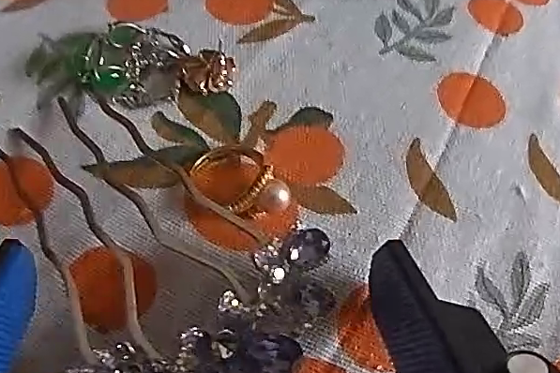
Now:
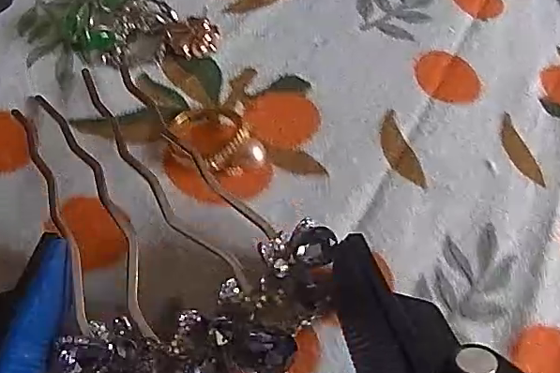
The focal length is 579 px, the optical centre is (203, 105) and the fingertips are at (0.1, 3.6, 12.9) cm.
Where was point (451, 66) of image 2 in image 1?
[474, 87]
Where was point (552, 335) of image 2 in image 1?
out of view
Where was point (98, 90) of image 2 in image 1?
[111, 132]
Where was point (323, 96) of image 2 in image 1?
[346, 128]
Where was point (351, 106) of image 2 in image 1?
[375, 136]
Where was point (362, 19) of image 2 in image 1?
[381, 42]
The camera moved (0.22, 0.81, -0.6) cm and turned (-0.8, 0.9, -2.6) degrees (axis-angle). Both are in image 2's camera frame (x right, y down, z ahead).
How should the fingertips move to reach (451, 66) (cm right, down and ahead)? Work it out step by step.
Same point in image 1: (474, 87)
Lens distortion: too large to triangulate
Depth ≈ 16.6 cm
Right of the camera ≈ 7.6 cm
Down from the camera ≈ -1.2 cm
Offset = (right, down, depth) - fingertips = (7.6, -1.2, 16.6) - (0.1, 3.6, 12.9) = (7.5, -4.8, 3.7) cm
Between the fingers? no
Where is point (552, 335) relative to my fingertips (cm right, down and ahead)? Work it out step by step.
Same point in image 1: out of view, so can't triangulate
Depth ≈ 11.3 cm
Right of the camera ≈ 8.4 cm
Down from the camera ≈ 5.6 cm
Offset = (right, down, depth) - fingertips = (8.4, 5.6, 11.3) - (0.1, 3.6, 12.9) = (8.3, 2.0, -1.6) cm
Between the fingers? no
